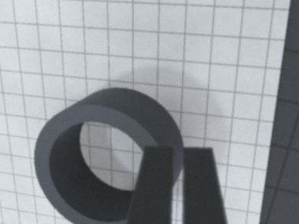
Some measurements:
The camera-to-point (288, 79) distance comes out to 25.1 cm.
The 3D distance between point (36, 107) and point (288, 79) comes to 19.8 cm.
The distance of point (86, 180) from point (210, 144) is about 10.5 cm.
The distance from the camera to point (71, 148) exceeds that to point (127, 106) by 4.8 cm.
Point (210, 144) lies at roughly 27.9 cm from the camera.
